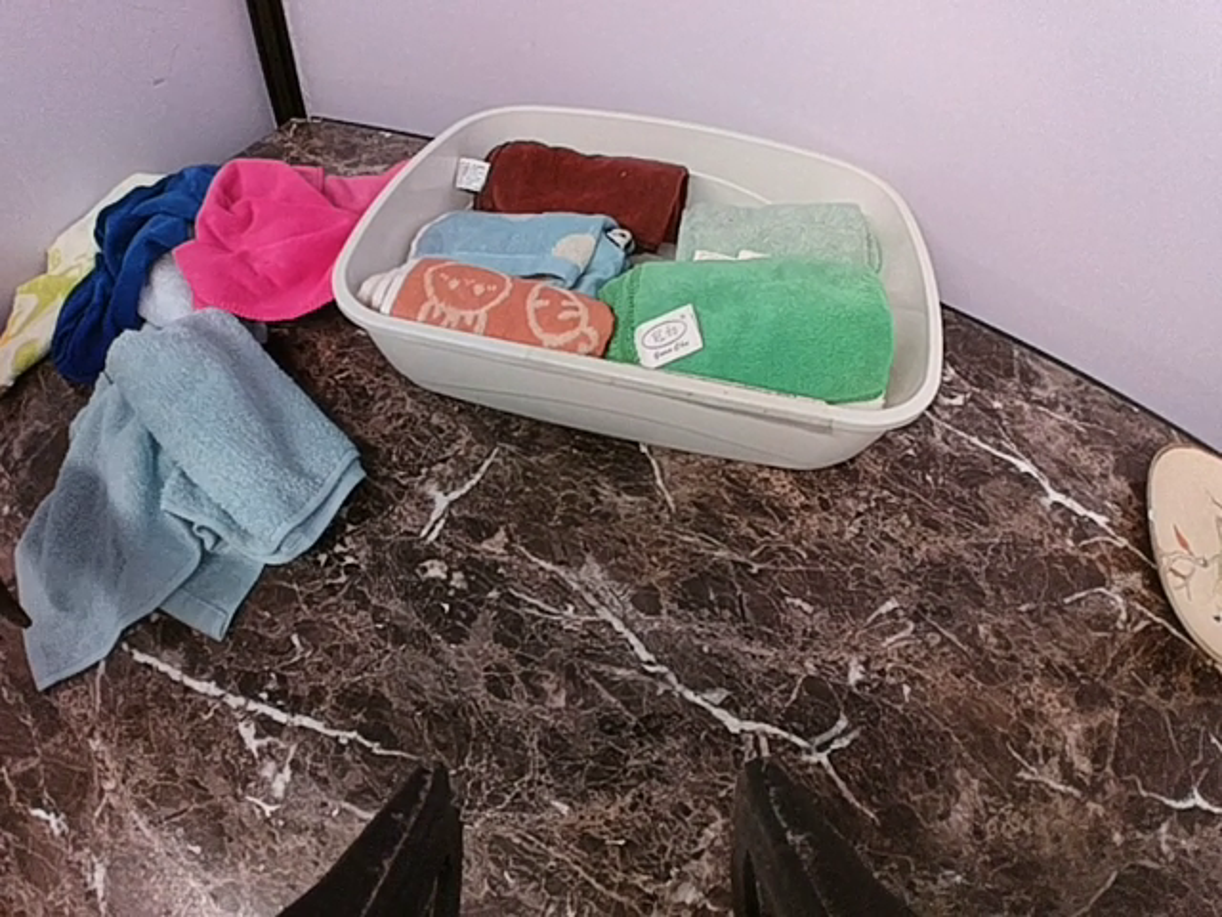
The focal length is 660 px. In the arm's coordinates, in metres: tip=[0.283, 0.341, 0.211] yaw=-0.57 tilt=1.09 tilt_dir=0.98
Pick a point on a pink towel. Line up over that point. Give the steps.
Pink towel: at (273, 224)
Going straight down, the gripper lands at: (576, 849)
Gap right in the image: about -0.215 m
Gap up in the image: about 0.350 m
Image right, in the arm's axes = (cos(yaw), sin(yaw)) = (cos(-0.57), sin(-0.57)) = (0.842, -0.540)
Image up, in the arm's axes = (-sin(yaw), cos(yaw)) = (0.540, 0.842)
Move = gap right * image right + gap up * image up = -0.215 * (0.842, -0.540) + 0.350 * (0.540, 0.842) = (0.008, 0.411) m
Target = tip + move = (0.283, 0.341) + (0.008, 0.411) = (0.291, 0.752) m
Length of the move = sqrt(0.008^2 + 0.411^2) = 0.411 m
Already lined up (within 0.02 m)? 0.411 >= 0.02, so no
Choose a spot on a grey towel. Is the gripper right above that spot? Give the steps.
Grey towel: at (205, 472)
Going straight down, the gripper lands at: (576, 849)
Gap right in the image: about -0.191 m
Gap up in the image: about 0.153 m
Image right, in the arm's axes = (cos(yaw), sin(yaw)) = (cos(-0.57), sin(-0.57)) = (0.842, -0.540)
Image up, in the arm's axes = (-sin(yaw), cos(yaw)) = (0.540, 0.842)
Move = gap right * image right + gap up * image up = -0.191 * (0.842, -0.540) + 0.153 * (0.540, 0.842) = (-0.078, 0.232) m
Target = tip + move = (0.283, 0.341) + (-0.078, 0.232) = (0.205, 0.573) m
Length of the move = sqrt((-0.078)^2 + 0.232^2) = 0.245 m
Lined up (within 0.02 m)? 0.245 >= 0.02, so no
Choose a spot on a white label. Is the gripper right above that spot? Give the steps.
White label: at (669, 339)
Going straight down, the gripper lands at: (576, 849)
Gap right in the image: about 0.044 m
Gap up in the image: about 0.239 m
Image right, in the arm's axes = (cos(yaw), sin(yaw)) = (cos(-0.57), sin(-0.57)) = (0.842, -0.540)
Image up, in the arm's axes = (-sin(yaw), cos(yaw)) = (0.540, 0.842)
Move = gap right * image right + gap up * image up = 0.044 * (0.842, -0.540) + 0.239 * (0.540, 0.842) = (0.166, 0.177) m
Target = tip + move = (0.283, 0.341) + (0.166, 0.177) = (0.449, 0.518) m
Length of the move = sqrt(0.166^2 + 0.177^2) = 0.243 m
Lined up (within 0.02 m)? 0.243 >= 0.02, so no
